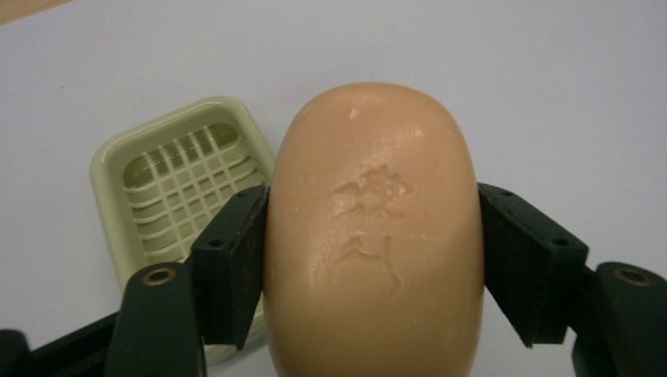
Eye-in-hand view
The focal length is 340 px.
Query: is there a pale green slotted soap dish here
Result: Yes
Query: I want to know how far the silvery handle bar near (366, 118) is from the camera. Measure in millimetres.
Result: Not in the image
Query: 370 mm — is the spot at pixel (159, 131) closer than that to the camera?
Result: Yes
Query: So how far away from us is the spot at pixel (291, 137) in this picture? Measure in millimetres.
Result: 88
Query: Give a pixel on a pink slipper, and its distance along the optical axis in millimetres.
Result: Pink slipper not found
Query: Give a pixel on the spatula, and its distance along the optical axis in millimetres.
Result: No spatula in this image
